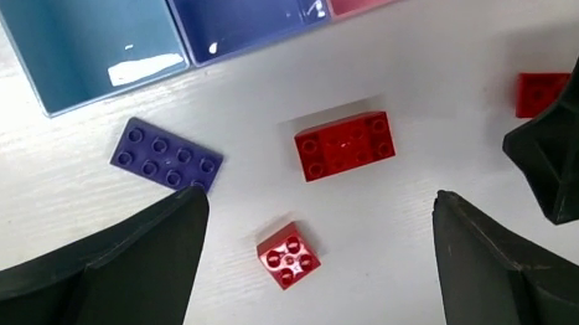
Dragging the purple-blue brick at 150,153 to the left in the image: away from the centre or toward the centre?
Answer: away from the centre
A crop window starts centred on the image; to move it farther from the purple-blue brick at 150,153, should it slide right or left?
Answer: right
